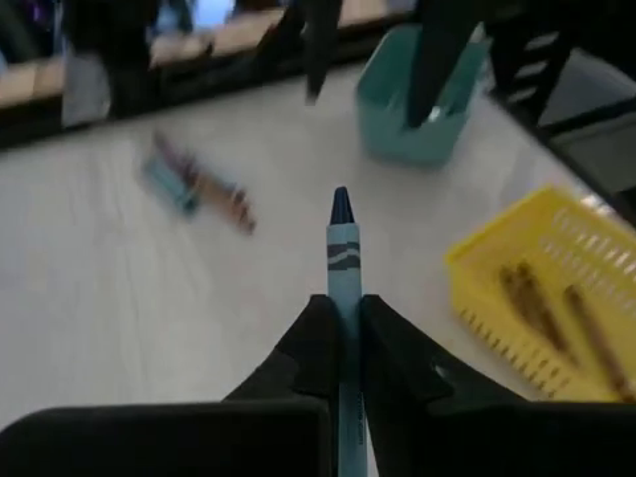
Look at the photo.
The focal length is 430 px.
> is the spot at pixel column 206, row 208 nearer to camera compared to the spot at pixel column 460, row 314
no
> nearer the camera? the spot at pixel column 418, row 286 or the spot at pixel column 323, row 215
Going with the spot at pixel column 418, row 286.
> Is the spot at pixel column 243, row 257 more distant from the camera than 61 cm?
no
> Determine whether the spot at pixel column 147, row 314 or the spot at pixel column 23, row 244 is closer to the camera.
Looks like the spot at pixel column 147, row 314.
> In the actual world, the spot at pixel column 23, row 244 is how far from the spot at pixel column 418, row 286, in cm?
roughly 35.0 cm
